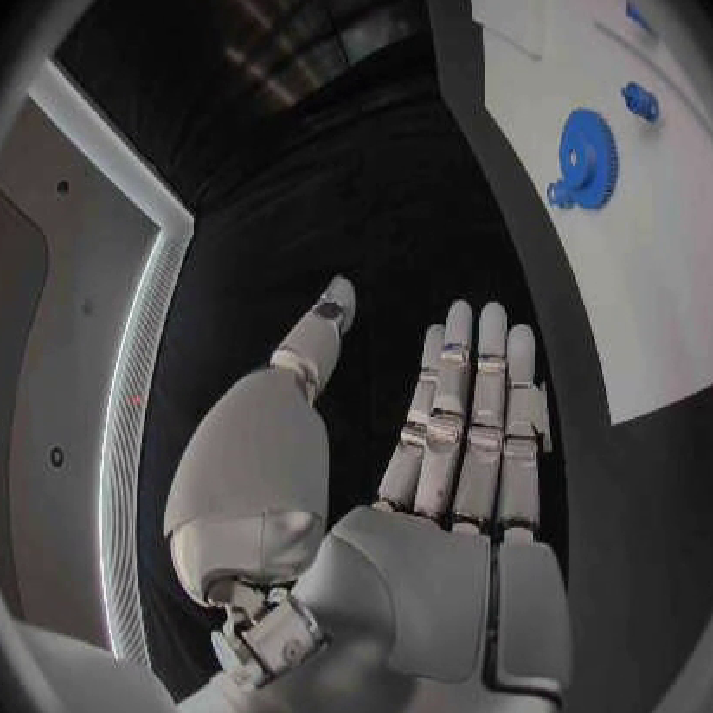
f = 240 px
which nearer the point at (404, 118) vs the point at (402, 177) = The point at (402, 177)
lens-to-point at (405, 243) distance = 68 centimeters
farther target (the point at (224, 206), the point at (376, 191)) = The point at (224, 206)
